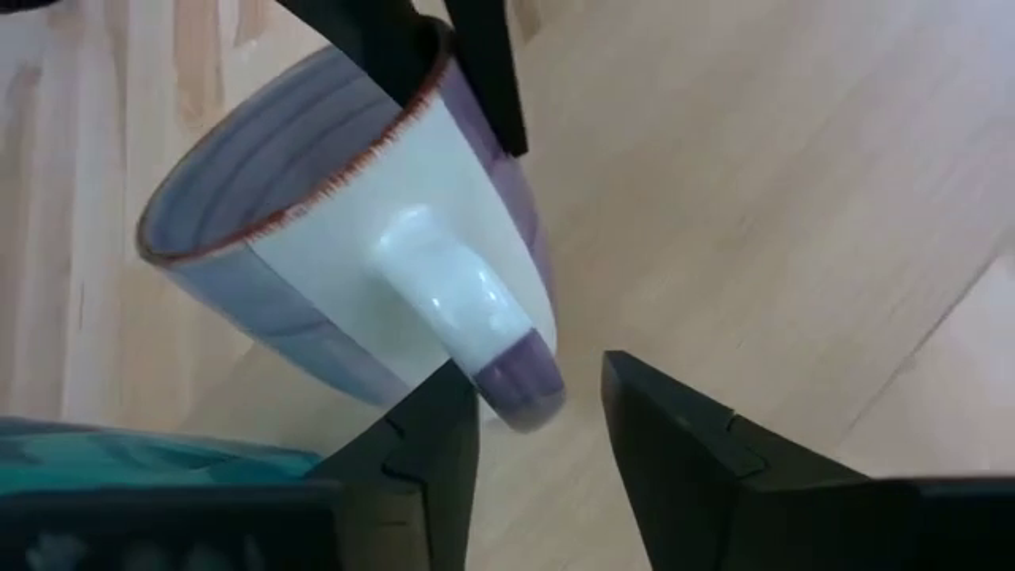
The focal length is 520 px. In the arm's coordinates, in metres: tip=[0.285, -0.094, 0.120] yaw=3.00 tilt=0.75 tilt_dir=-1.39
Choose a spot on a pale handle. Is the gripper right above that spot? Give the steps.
Pale handle: at (452, 306)
Going straight down, the gripper lands at: (554, 371)
Offset right in the image ~ -0.012 m
Offset up in the image ~ 0.008 m
Image right, in the arm's axes = (cos(yaw), sin(yaw)) = (cos(3.00), sin(3.00)) = (-0.990, 0.141)
Image up, in the arm's axes = (-sin(yaw), cos(yaw)) = (-0.141, -0.990)
Move = offset right * image right + offset up * image up = -0.012 * (-0.990, 0.141) + 0.008 * (-0.141, -0.990) = (0.011, -0.010) m
New position = tip + move = (0.285, -0.094) + (0.011, -0.010) = (0.296, -0.104) m
Distance to move = sqrt(0.011**2 + (-0.010)**2) = 0.015 m
Lined up (within 0.02 m)? 0.015 < 0.02, so yes
